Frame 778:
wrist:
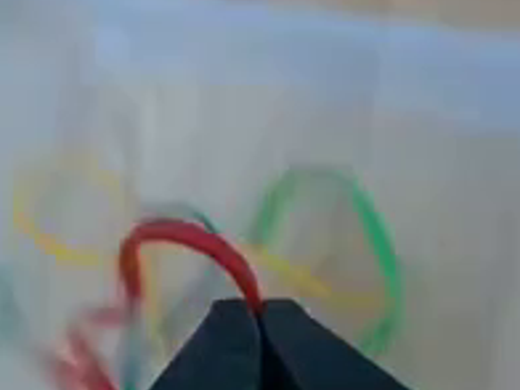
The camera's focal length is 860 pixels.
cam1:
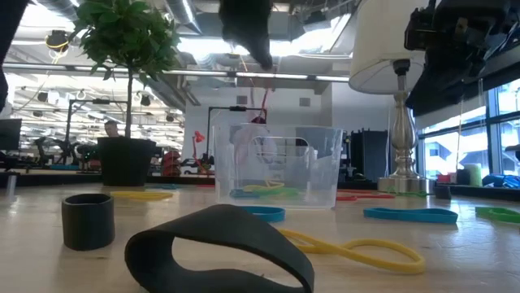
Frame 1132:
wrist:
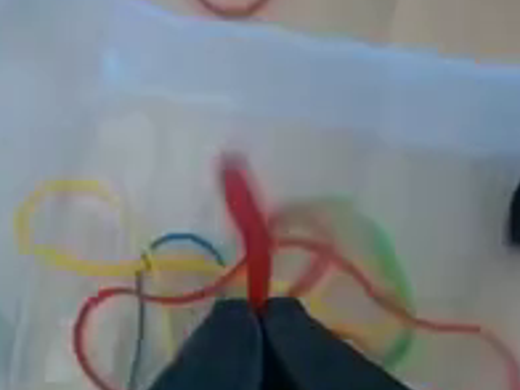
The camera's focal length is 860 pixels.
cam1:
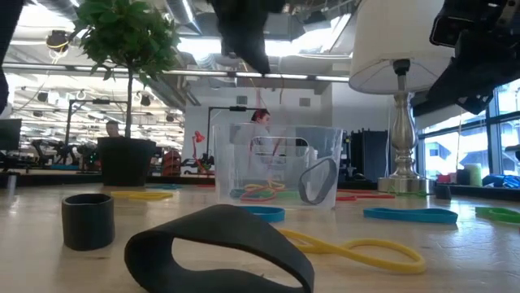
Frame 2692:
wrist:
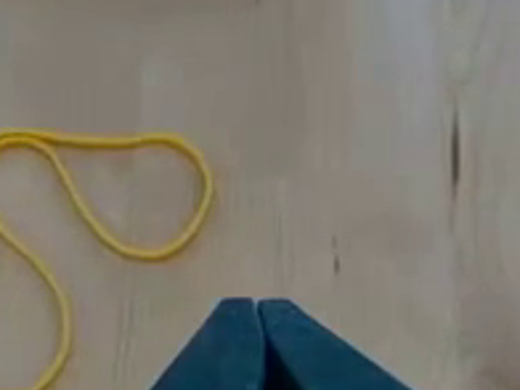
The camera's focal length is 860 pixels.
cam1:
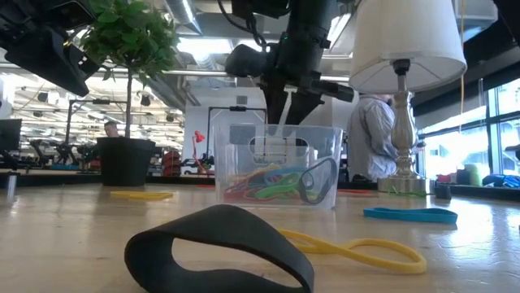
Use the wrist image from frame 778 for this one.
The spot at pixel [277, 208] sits 0.28 m from the camera.
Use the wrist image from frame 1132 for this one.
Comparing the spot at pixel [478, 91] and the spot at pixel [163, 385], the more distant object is the spot at pixel [478, 91].
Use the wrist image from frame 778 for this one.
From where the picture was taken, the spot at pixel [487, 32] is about 0.28 m away.
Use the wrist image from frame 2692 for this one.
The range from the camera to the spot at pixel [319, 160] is 0.26 m.
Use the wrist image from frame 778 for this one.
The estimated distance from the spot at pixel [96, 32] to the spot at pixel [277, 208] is 0.09 m.
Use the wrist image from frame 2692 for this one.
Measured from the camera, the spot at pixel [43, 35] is 0.27 m away.
